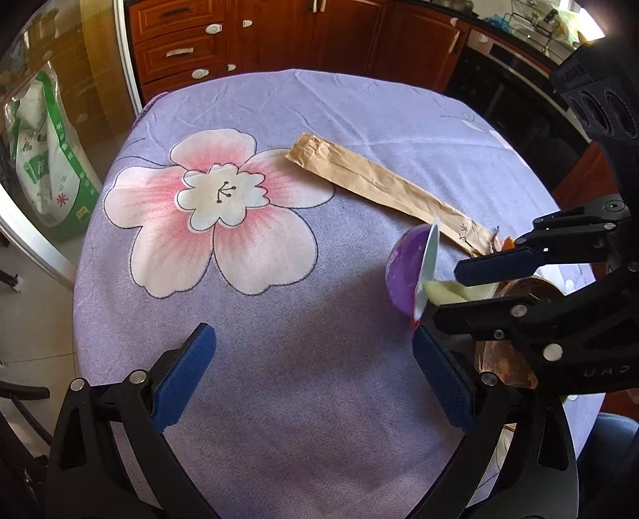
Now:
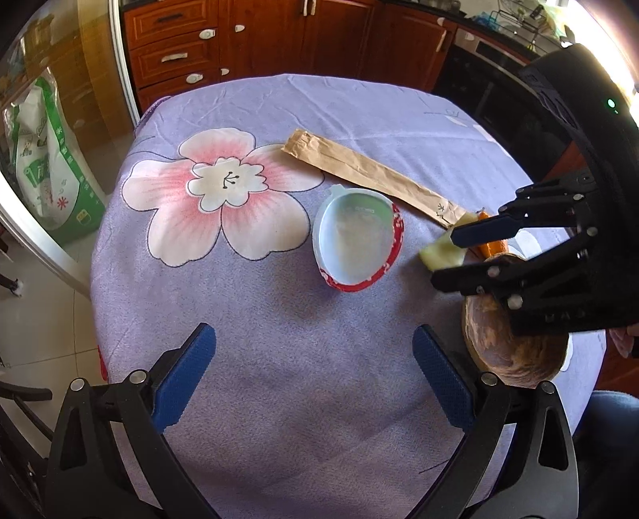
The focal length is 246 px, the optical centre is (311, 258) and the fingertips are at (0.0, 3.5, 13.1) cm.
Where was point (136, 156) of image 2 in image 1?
[123, 162]
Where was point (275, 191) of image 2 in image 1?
[278, 206]
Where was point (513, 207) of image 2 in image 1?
[533, 239]
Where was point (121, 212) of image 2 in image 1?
[103, 228]
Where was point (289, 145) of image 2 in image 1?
[295, 152]
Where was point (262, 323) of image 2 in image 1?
[259, 372]
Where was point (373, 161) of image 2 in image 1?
[390, 172]
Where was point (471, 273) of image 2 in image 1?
[489, 311]
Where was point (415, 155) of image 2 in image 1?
[435, 165]
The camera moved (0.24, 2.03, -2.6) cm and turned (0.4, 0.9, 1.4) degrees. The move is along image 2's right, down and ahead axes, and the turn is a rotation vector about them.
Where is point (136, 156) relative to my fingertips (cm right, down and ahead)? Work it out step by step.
Same point in image 1: (123, 162)
Lens distortion: too large to triangulate
Depth ≈ 17.3 cm
Right of the camera ≈ -16.5 cm
Down from the camera ≈ -9.6 cm
Offset = (right, down, depth) - fingertips = (-16.5, -9.6, 17.3) - (0.0, 3.5, 13.1) = (-16.5, -13.1, 4.2) cm
Would closing now pinch that exact spot? no
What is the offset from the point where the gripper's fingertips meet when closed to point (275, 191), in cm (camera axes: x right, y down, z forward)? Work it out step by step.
Same point in image 1: (278, 206)
Lens distortion: too large to triangulate
Depth ≈ 18.7 cm
Right of the camera ≈ -2.8 cm
Down from the camera ≈ -5.4 cm
Offset = (right, down, depth) - fingertips = (-2.8, -5.4, 18.7) - (0.0, 3.5, 13.1) = (-2.8, -8.9, 5.6) cm
Would closing now pinch that exact spot? no
